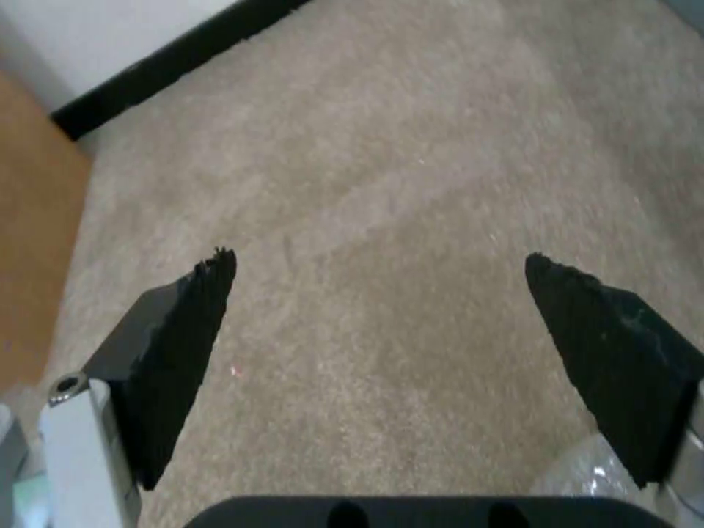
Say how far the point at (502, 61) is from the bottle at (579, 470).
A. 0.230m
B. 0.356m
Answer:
B. 0.356m
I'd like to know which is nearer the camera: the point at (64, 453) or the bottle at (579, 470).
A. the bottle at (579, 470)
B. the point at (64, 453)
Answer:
B. the point at (64, 453)
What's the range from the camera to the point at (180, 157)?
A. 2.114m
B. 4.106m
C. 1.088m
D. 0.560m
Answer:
D. 0.560m
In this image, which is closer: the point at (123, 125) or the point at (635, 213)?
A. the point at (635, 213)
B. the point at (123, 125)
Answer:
A. the point at (635, 213)
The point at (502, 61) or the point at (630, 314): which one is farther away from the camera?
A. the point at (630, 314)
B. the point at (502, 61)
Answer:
B. the point at (502, 61)
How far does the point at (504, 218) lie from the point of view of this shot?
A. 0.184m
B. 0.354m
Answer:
B. 0.354m
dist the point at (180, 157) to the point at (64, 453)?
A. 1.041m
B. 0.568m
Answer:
B. 0.568m
